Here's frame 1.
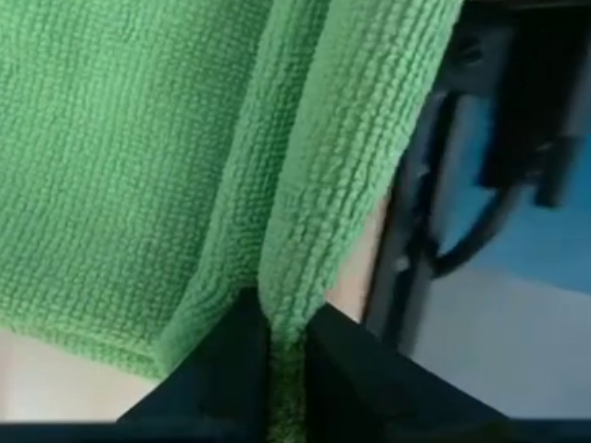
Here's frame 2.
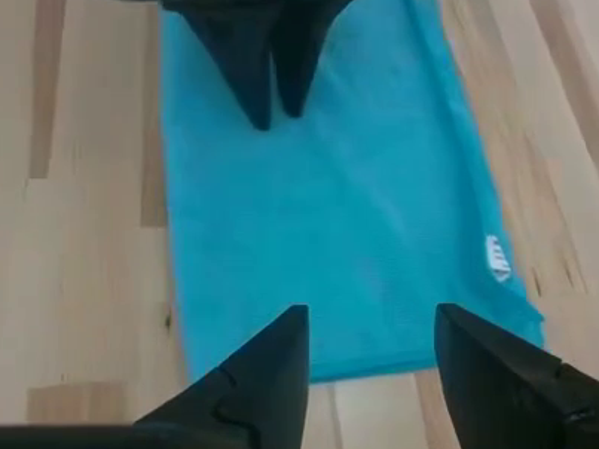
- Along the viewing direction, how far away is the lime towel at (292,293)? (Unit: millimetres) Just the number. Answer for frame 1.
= 91
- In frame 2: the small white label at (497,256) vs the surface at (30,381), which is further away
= small white label at (497,256)
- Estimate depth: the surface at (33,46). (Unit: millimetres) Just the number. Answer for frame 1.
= 103
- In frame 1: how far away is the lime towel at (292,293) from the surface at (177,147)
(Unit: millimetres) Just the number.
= 41
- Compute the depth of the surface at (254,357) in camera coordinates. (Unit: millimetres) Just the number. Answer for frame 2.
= 76
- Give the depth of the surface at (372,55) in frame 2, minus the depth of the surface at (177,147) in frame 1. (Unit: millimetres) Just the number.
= 223
